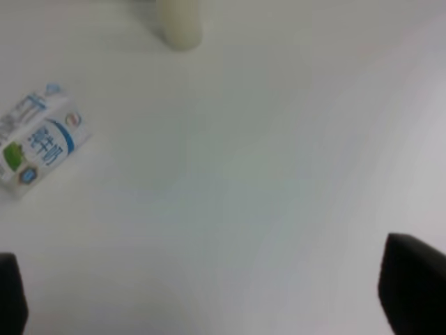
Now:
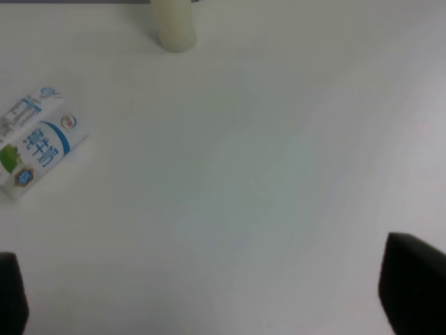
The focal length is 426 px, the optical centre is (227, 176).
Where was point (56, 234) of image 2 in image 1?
[60, 233]
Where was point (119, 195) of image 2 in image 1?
[123, 194]
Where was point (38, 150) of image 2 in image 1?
[43, 148]
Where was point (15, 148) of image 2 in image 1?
[20, 146]
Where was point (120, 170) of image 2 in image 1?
[124, 169]
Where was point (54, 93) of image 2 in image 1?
[58, 90]
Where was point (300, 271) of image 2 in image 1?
[305, 273]
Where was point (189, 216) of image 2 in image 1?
[193, 216]
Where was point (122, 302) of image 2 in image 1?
[126, 303]
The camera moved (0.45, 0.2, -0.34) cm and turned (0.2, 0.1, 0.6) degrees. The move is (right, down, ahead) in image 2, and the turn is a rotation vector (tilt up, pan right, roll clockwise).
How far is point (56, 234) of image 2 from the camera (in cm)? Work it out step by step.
In image 1: (60, 233)
Lens distortion: small
Without the rotation = (60, 233) rotated by (-0.2, -0.1, -0.6) degrees = (60, 236)
Parallax in x = 60 - 56 = 4 px, too small to triangulate
Depth ~ 41.5 cm
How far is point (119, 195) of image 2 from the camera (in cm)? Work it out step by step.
In image 1: (123, 194)
Lens distortion: small
Without the rotation = (123, 194) rotated by (-0.2, -0.1, -0.6) degrees = (122, 197)
Parallax in x = 122 - 119 = 3 px, too small to triangulate
Depth ~ 43.5 cm
